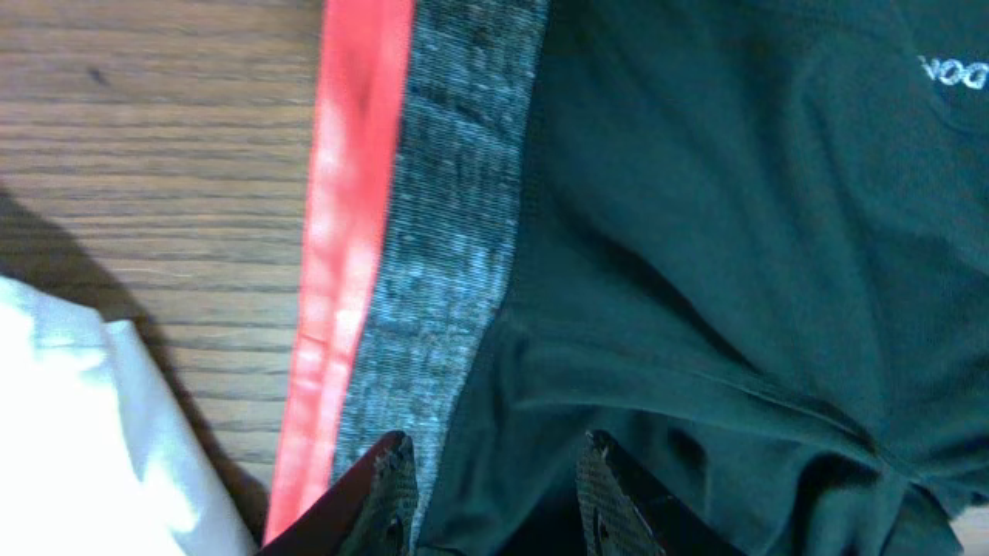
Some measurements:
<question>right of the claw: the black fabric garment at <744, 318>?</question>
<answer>yes</answer>
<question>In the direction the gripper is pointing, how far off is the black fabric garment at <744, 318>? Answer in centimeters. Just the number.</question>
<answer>8.6</answer>
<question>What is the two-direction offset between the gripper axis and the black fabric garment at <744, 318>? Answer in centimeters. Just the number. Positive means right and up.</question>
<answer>9.0, -2.1</answer>
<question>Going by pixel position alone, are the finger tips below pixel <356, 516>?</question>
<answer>no</answer>
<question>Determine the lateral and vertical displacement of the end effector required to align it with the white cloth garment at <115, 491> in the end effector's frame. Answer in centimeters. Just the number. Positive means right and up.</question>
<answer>-11.2, -5.0</answer>
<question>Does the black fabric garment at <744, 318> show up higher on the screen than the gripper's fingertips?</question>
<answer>yes</answer>
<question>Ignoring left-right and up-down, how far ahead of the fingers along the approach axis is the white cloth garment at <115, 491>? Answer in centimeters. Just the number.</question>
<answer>3.3</answer>
